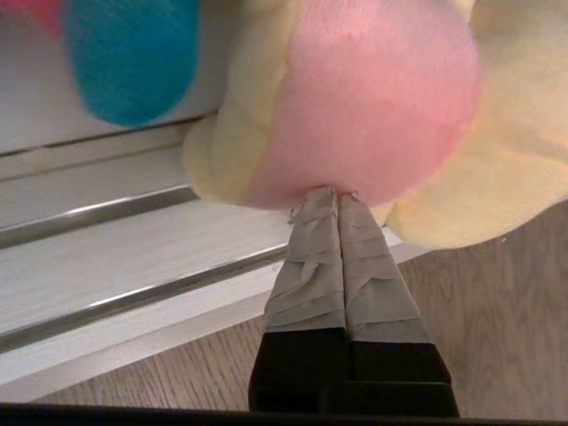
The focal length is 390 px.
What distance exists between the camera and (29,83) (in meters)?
0.137

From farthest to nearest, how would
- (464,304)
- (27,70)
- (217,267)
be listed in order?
(464,304), (217,267), (27,70)

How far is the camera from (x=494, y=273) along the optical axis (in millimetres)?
345

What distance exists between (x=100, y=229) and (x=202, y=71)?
2.96 inches

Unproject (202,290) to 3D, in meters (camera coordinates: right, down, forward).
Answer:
(-0.038, 0.036, 0.178)

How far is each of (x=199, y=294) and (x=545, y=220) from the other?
348mm

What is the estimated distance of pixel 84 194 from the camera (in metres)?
0.152

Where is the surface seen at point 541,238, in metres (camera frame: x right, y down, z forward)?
(0.252, 0.025, 0.366)

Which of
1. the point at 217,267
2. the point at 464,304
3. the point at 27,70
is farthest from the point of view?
the point at 464,304

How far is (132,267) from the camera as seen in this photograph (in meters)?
0.163

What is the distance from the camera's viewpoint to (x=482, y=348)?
349mm

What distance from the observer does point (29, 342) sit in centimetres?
15.3

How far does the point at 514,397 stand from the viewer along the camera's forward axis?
0.377m

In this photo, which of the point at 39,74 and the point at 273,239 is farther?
the point at 273,239

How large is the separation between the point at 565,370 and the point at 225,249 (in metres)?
0.437

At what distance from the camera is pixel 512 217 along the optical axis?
0.501 ft

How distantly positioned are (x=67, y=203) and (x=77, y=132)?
0.090ft

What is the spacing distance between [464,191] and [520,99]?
3.8 centimetres

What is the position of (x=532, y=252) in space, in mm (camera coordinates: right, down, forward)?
(241, 39, 363)

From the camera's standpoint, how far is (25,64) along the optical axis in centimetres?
13.5

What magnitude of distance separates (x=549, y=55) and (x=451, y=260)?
213 mm

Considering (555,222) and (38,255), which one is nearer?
(38,255)
